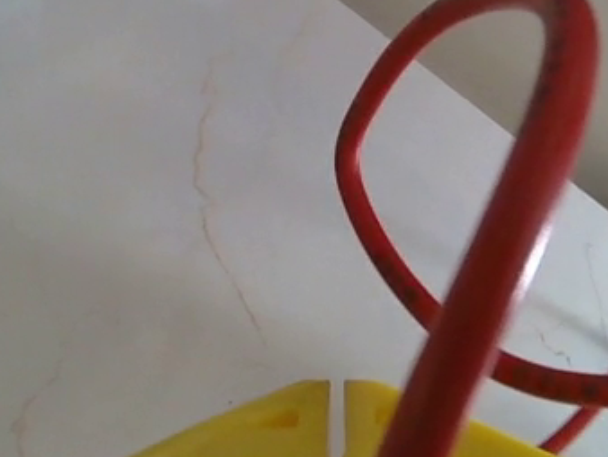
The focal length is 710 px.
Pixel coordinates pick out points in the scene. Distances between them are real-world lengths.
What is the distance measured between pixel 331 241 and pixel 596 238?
0.803 ft

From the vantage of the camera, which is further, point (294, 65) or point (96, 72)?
point (294, 65)

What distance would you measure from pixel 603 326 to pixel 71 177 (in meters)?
0.325

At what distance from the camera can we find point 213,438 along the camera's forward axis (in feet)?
0.258

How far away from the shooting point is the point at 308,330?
318 millimetres

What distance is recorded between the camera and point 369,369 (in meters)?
0.320

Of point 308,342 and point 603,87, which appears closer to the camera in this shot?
point 308,342

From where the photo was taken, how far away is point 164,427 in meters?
0.257

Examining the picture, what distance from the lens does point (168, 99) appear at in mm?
366

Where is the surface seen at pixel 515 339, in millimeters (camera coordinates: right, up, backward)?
(114, -59, -386)

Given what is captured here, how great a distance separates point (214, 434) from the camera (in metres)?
0.080

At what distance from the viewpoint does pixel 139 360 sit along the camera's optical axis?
26.8 cm

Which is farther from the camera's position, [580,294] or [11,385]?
[580,294]

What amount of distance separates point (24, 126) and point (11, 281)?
0.263ft

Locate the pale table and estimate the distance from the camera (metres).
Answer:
[20, 227], 0.277 metres

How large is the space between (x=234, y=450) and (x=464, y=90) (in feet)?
1.872

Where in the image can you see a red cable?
(515, 175)

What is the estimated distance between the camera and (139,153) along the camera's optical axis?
1.088 ft

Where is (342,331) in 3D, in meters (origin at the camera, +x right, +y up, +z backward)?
(0.018, -0.046, -0.327)
